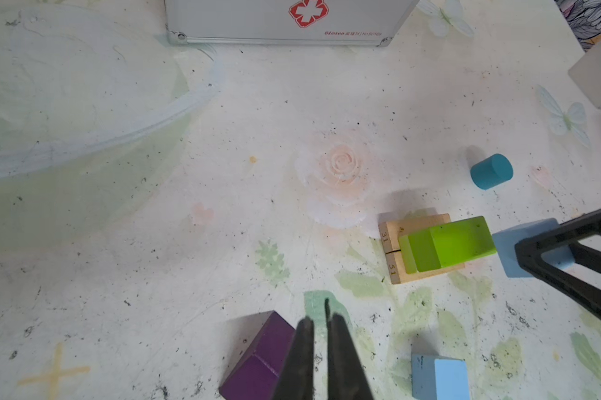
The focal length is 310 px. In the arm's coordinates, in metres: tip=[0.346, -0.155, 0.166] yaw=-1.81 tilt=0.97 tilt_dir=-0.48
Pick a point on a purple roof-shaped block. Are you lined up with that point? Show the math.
Purple roof-shaped block: at (258, 365)
Spot straight below the gripper: (249, 333)
Offset right in the image ≈ 0.003 m
Offset up in the image ≈ -0.017 m
Image right, in the arm's axes = (cos(yaw), sin(yaw)) = (cos(-1.81), sin(-1.81)) = (-0.237, -0.972)
Image up, in the arm's axes = (-sin(yaw), cos(yaw)) = (0.972, -0.237)
Move = offset right * image right + offset up * image up = 0.003 * (-0.237, -0.972) + (-0.017) * (0.972, -0.237) = (-0.017, 0.001) m
Target = tip + move = (0.346, -0.155) + (-0.017, 0.001) = (0.329, -0.154) m
Length of the move = sqrt((-0.017)^2 + 0.001^2) = 0.017 m
Lined up (within 0.02 m)? 0.017 < 0.02, so yes
